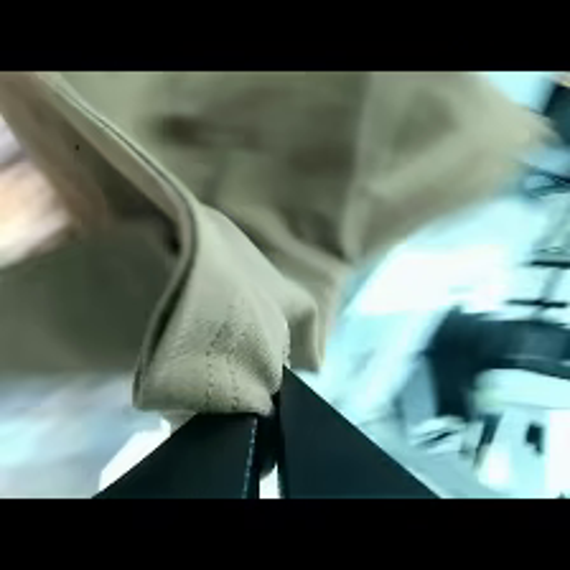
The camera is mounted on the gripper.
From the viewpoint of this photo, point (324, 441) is 4.6 inches away.
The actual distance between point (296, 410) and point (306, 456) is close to 0.8 inches.
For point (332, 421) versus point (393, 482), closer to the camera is point (393, 482).
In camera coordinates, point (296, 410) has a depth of 5.3 inches.
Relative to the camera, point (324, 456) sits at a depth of 4.4 inches.
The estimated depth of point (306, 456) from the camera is 4.5 inches.
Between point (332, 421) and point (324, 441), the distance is 0.4 inches.
